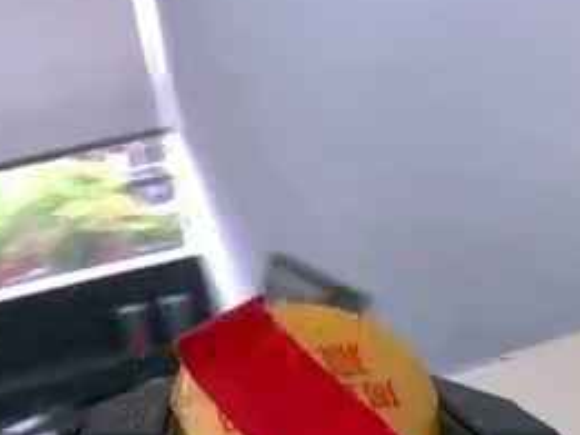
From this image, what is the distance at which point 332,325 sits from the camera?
0.095 metres

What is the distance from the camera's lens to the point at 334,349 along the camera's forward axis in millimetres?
91

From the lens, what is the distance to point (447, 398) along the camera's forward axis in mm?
87

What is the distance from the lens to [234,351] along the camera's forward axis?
0.091 m

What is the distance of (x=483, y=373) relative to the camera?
845 mm

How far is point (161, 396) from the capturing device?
0.088m

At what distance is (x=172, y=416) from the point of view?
0.279ft
